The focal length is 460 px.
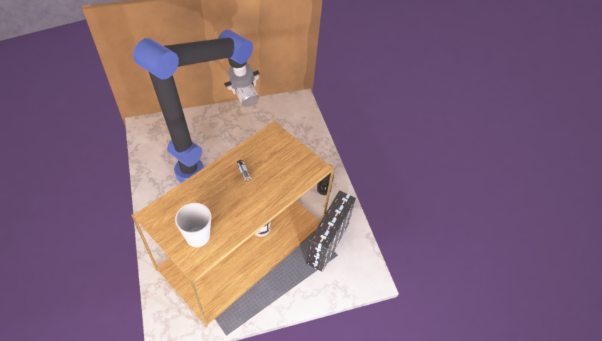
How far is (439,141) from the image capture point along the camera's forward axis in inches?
112.02

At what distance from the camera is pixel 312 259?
4.620 feet

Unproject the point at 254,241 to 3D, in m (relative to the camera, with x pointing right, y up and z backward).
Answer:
(-0.150, -0.227, -1.473)

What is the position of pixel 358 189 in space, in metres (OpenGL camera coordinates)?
(0.323, -0.106, -2.587)

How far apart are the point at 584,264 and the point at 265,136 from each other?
1987 millimetres

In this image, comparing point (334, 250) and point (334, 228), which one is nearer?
point (334, 228)

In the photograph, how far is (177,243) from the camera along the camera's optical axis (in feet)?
3.662

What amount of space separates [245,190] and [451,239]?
1563mm

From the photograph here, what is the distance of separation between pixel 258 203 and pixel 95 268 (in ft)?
4.583

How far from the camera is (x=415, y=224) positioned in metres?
2.469

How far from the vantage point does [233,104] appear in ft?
6.081

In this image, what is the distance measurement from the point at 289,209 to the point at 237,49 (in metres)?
0.548

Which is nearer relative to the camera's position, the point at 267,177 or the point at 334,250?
the point at 267,177

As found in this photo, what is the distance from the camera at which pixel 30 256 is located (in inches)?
87.78

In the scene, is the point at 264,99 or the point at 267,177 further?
the point at 264,99

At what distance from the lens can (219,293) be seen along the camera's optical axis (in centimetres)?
136.1

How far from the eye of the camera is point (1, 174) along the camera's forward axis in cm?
250.3

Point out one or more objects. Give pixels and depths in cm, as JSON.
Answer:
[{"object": "battery", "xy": [243, 170], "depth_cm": 123.7}, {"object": "cup", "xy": [194, 222], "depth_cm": 112.9}, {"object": "box", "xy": [330, 231], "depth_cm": 134.8}]
